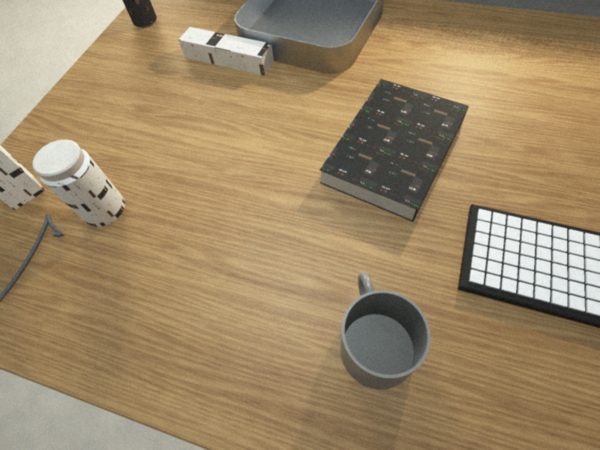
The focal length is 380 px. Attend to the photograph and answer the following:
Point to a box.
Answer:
[227,50]

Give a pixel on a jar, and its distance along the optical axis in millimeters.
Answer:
[79,182], 495 millimeters

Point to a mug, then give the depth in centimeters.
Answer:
[382,337], 46.6 centimeters

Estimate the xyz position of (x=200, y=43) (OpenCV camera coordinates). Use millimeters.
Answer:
(-188, -344, 729)

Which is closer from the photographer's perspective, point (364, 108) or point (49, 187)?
point (49, 187)

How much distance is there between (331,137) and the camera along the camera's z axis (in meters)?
0.640

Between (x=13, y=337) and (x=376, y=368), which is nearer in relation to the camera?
(x=376, y=368)

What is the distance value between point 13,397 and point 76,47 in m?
1.898

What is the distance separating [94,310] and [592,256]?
25.51 inches

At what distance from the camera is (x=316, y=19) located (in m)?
0.805

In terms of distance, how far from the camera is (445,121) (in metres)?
0.598

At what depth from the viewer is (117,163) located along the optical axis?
643 millimetres

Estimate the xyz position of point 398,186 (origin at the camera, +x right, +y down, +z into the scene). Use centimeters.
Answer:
(13.9, -5.4, 54.2)

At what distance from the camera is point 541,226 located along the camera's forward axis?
0.513m

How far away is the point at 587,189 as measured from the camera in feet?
1.825

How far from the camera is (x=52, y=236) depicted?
1.894ft

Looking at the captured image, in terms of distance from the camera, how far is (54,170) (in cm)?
47.3

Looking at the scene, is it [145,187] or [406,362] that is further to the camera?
[145,187]

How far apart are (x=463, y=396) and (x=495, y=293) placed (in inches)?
5.09

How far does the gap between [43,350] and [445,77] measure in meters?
0.754
